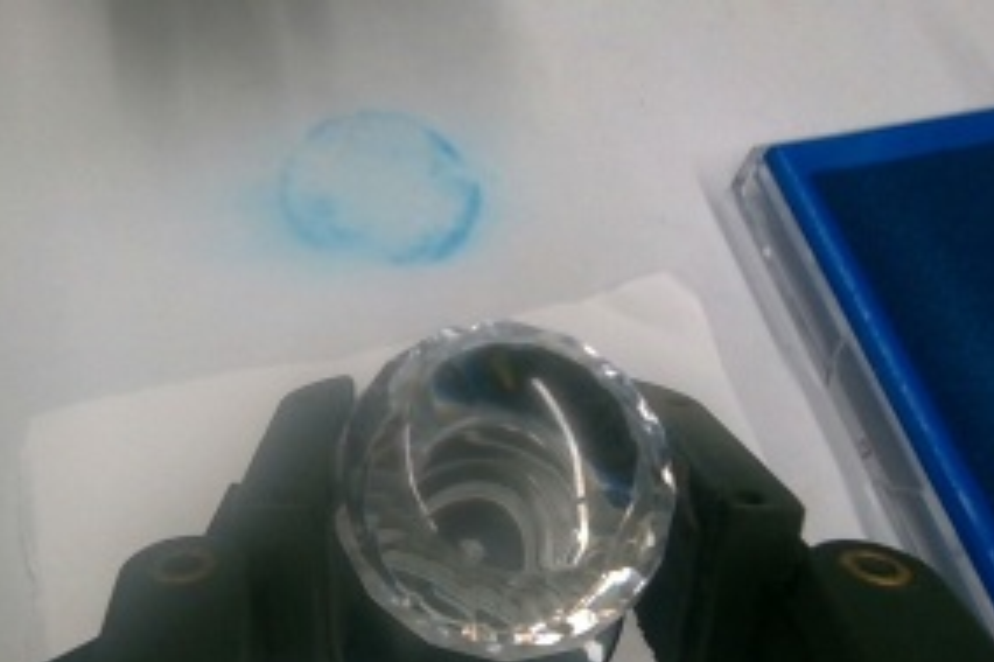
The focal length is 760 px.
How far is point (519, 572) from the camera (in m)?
0.08
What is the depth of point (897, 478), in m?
0.15
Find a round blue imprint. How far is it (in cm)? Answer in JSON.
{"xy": [379, 190], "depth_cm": 18.4}
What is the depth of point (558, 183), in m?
0.19
